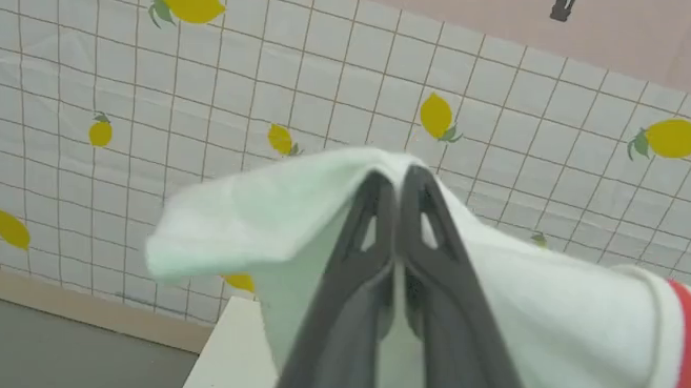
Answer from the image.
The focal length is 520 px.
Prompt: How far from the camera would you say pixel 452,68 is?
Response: 0.585 m

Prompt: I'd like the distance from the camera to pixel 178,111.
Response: 0.657 m

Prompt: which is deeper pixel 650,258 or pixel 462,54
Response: pixel 650,258

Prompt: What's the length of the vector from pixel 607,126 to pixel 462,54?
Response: 0.199 m

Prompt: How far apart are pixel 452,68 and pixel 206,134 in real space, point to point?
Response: 0.321 m

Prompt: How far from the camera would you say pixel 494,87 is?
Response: 0.589 m

